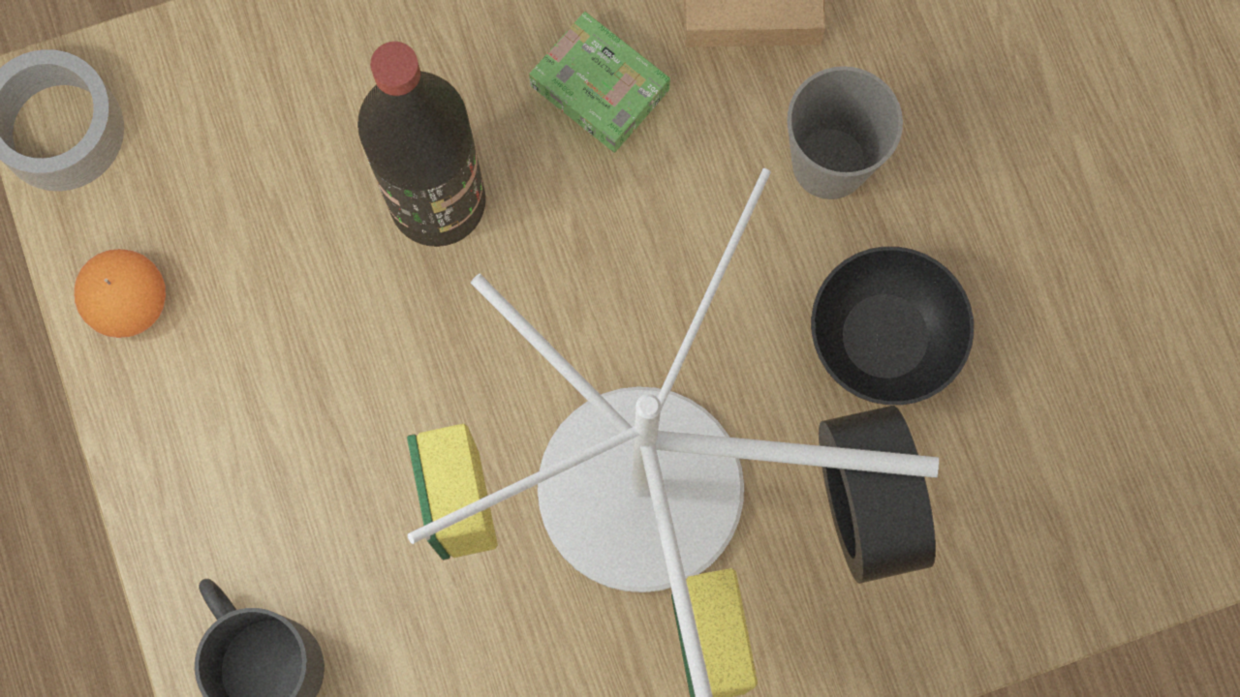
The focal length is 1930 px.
nearer item, the sponge seen at (451, 489) vs the bowl seen at (892, 325)	the sponge
depth to point (592, 51)	1.50 m
the box seen at (600, 81) z distance from camera	1.50 m
